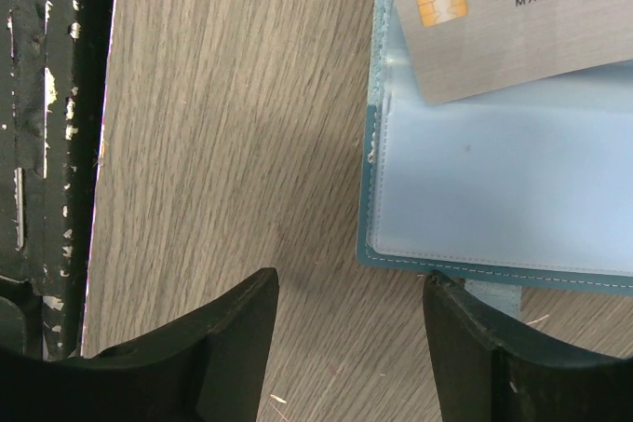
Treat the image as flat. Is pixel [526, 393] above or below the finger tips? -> below
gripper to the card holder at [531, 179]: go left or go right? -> right
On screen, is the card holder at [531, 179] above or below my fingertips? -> above
